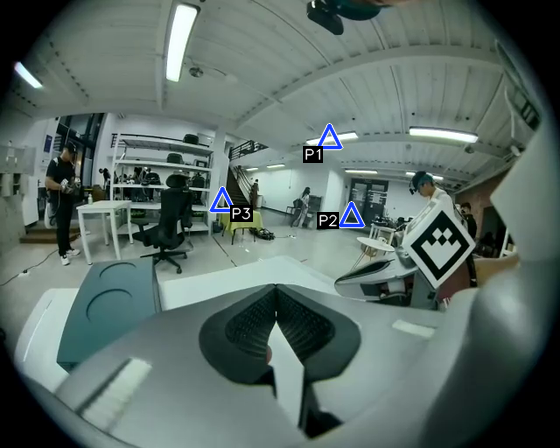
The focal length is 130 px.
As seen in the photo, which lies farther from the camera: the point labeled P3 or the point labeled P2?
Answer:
the point labeled P2
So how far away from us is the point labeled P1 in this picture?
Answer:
approx. 2.38 m
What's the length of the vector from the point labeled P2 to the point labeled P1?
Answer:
approx. 4.51 m
